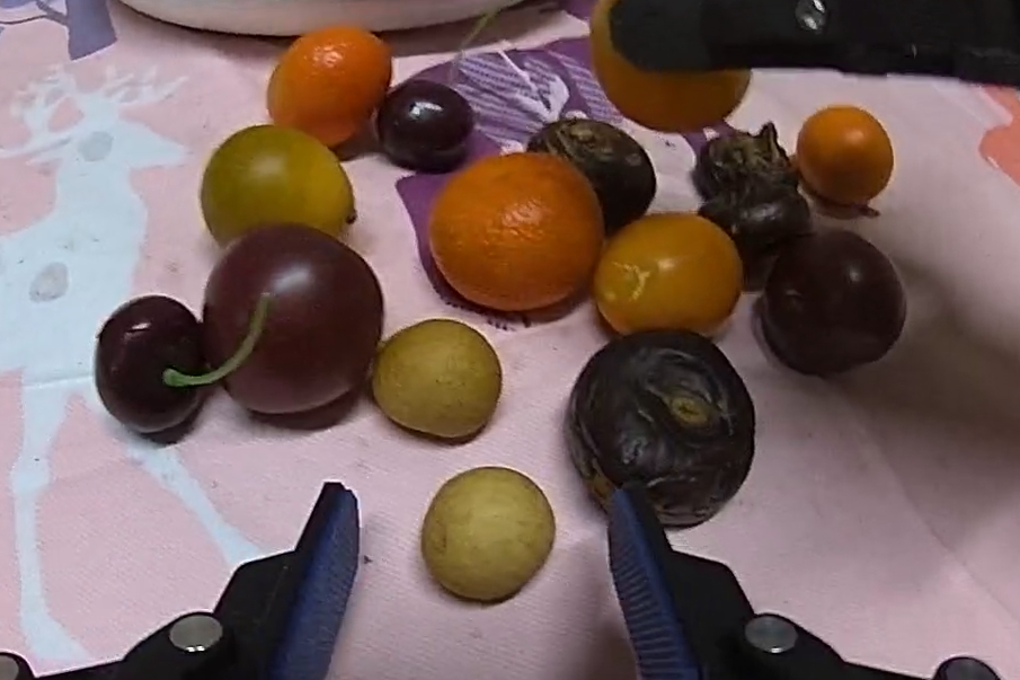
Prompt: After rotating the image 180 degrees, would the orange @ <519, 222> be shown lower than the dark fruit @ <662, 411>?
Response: Yes.

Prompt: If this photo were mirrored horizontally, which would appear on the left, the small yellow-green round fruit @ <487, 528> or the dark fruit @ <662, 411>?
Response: The dark fruit.

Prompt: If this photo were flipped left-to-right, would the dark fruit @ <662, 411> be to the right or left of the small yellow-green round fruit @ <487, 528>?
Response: Left.

